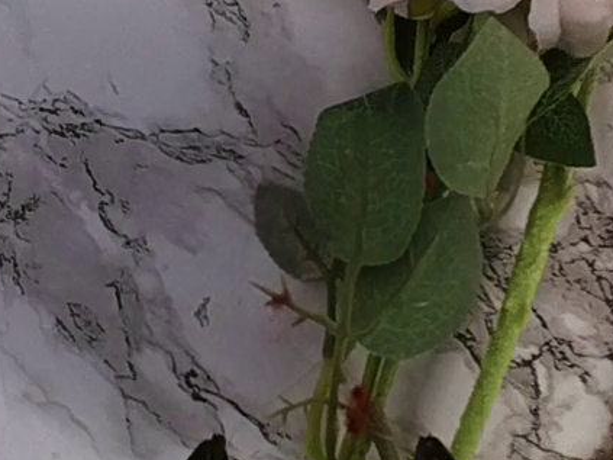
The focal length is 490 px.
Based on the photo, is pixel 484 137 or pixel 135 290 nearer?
pixel 484 137

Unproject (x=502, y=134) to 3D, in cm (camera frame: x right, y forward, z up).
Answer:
(4.4, 10.3, 2.1)

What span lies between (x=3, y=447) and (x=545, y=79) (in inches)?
7.01

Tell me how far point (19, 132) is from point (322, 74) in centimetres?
9.9

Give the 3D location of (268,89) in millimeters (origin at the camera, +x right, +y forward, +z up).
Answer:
(-11, 143, 42)

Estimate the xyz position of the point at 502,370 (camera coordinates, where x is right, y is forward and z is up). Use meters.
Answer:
(0.050, 0.115, -0.036)

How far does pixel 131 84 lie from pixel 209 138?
0.105ft

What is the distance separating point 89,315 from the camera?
0.129 meters

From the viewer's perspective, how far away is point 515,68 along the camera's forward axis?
0.093 meters

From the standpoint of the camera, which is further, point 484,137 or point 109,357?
point 109,357

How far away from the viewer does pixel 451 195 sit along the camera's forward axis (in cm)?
11.0

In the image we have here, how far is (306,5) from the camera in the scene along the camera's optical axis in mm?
149

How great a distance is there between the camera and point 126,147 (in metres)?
0.138

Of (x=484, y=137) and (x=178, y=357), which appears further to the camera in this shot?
(x=178, y=357)

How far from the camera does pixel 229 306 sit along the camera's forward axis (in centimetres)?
13.2

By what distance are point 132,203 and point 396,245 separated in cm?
7.6

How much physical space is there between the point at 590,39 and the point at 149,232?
0.131 m

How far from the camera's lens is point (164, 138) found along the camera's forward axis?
0.139 meters

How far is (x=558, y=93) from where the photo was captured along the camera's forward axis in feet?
0.364

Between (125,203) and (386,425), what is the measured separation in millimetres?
96

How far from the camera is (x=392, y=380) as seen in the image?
121 millimetres
